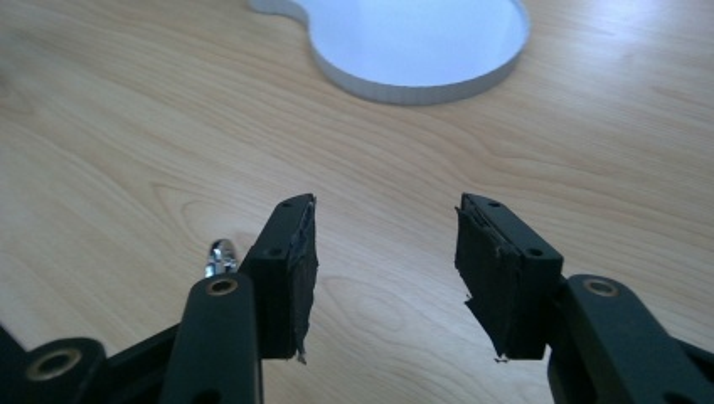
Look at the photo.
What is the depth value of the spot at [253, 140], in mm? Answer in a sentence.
The depth is 245 millimetres.
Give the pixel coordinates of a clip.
[221, 256]
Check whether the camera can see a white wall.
no
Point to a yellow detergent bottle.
There isn't a yellow detergent bottle in this view.
